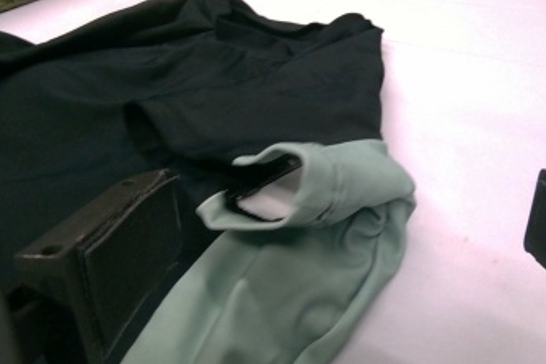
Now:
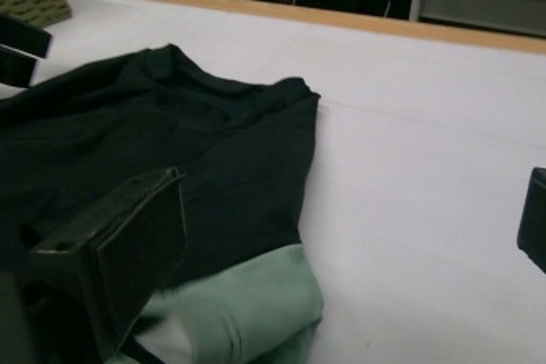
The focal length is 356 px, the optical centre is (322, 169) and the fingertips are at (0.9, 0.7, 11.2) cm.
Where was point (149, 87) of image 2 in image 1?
[208, 26]
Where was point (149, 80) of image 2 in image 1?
[208, 20]
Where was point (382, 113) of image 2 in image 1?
[443, 49]
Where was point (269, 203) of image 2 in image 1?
[348, 104]
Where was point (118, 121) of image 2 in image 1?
[187, 51]
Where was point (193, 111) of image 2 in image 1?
[257, 44]
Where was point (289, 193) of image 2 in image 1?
[366, 98]
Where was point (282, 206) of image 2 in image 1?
[361, 108]
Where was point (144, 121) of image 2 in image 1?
[211, 52]
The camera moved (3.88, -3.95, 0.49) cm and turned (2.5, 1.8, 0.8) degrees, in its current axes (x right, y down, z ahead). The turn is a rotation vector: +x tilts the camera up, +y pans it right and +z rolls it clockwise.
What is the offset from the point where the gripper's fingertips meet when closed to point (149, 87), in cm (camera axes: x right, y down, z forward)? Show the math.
Same point in image 1: (208, 26)
Lens distortion: small
With the camera's turn undone = (208, 26) rotated by (-2.5, -1.8, -0.8) degrees = (196, 44)
Disparity in x = 196 - 149 = 47 px
Pixels from centre = 196 - 322 = -126 px
Depth = (focal length * move right - pixels from centre * move ahead) / disparity = (356 * 3.88 - (-126) * 0.49) / 47 = (1381.28 - (-61.74)) / 47 = 1443.02 / 47 = 30.7 cm
Right of the camera = (x - centre x) * depth / focal length = (149 - 322) * 30.7 / 356 = -14.9 cm
Down from the camera = (y - centre y) * depth / focal length = (87 - 169) * 30.7 / 356 = -7.1 cm
From the fingertips = (right, down, depth) - fingertips = (-14.9, -7.1, 30.7) - (0.9, 0.7, 11.2) = (-15.8, -7.8, 19.5) cm
Between the fingers? no
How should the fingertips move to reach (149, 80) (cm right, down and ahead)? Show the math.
Same point in image 1: (208, 20)
Lens distortion: small
With the camera's turn undone = (208, 20) rotated by (-2.5, -1.8, -0.8) degrees = (196, 38)
Disparity in x = 196 - 149 = 47 px
Pixels from centre = 196 - 322 = -126 px
Depth = (focal length * move right - pixels from centre * move ahead) / disparity = (356 * 3.88 - (-126) * 0.49) / 47 = (1381.28 - (-61.74)) / 47 = 1443.02 / 47 = 30.7 cm
Right of the camera = (x - centre x) * depth / focal length = (149 - 322) * 30.7 / 356 = -14.9 cm
Down from the camera = (y - centre y) * depth / focal length = (80 - 169) * 30.7 / 356 = -7.7 cm
From the fingertips = (right, down, depth) - fingertips = (-14.9, -7.7, 30.7) - (0.9, 0.7, 11.2) = (-15.8, -8.4, 19.5) cm
Between the fingers? no
